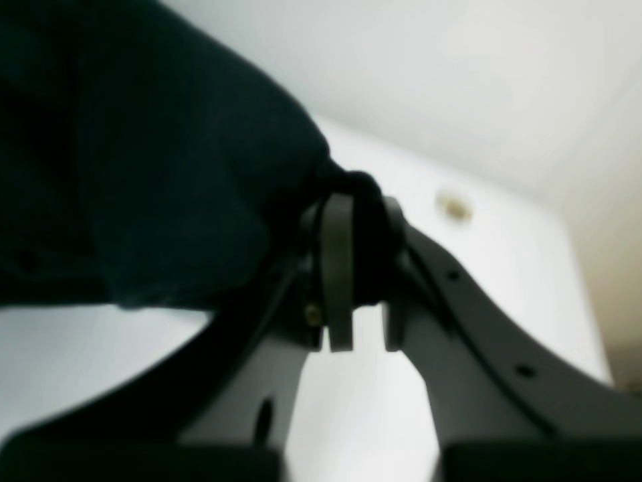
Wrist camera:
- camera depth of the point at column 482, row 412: 6 cm
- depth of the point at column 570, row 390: 5 cm
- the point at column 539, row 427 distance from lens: 4 cm
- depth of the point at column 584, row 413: 5 cm
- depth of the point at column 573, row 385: 5 cm
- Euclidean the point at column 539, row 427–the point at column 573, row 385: 1 cm
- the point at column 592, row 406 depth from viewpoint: 5 cm
